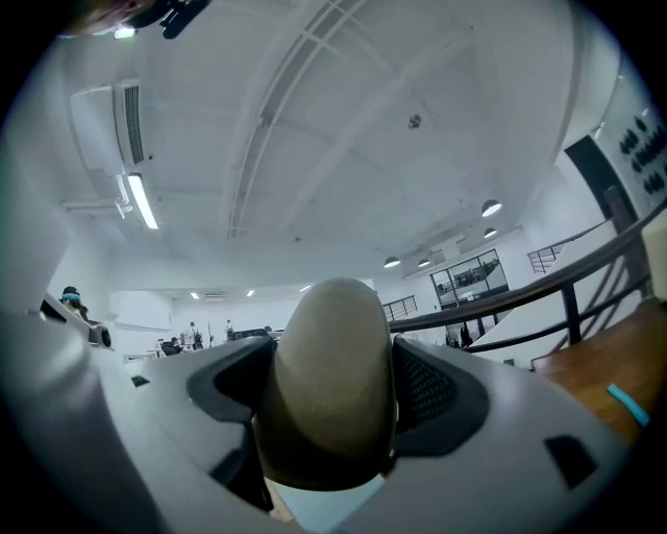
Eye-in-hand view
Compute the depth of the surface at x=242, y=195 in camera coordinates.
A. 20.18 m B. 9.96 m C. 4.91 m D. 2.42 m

D

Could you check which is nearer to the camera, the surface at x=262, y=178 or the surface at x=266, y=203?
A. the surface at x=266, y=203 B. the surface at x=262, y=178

B

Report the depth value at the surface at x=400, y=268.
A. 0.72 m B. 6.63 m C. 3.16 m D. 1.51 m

B

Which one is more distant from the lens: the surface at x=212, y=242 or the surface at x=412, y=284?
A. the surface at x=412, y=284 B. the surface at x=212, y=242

A

